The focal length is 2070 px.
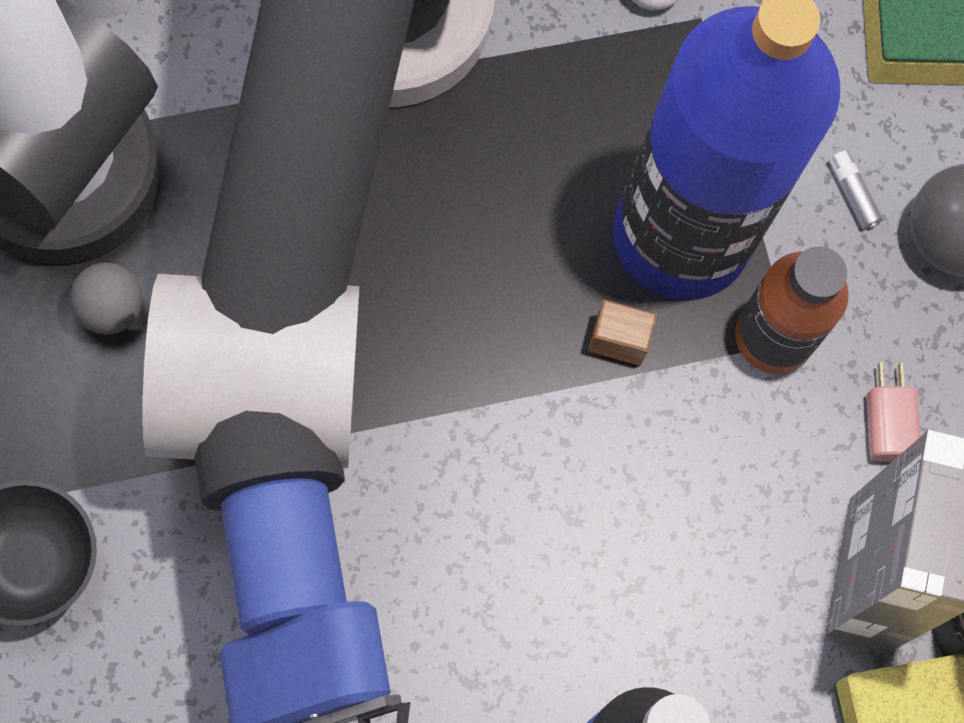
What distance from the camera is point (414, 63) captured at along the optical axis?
1279 mm

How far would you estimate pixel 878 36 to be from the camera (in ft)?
4.306

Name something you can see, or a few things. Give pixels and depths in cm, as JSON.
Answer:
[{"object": "battery", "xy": [855, 189], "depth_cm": 130.0}, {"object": "bottle", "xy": [725, 146], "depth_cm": 106.0}]

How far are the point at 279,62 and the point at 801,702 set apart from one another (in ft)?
1.585

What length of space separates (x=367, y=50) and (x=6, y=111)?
0.654ft

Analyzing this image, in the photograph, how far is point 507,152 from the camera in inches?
51.37

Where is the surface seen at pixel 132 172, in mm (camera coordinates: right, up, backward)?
(-210, 114, -1246)

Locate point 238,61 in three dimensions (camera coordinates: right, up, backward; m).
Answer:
(-0.153, 0.189, -1.309)

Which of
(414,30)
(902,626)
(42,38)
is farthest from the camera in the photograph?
(414,30)

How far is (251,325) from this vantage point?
111.4cm

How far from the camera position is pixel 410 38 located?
1279 millimetres

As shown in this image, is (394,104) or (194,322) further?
(394,104)

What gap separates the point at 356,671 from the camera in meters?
1.070

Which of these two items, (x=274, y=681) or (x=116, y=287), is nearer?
(x=274, y=681)

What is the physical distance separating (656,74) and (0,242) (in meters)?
0.424

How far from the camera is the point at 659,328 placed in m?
1.280

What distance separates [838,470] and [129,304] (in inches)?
17.26

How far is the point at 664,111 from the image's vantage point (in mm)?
1100
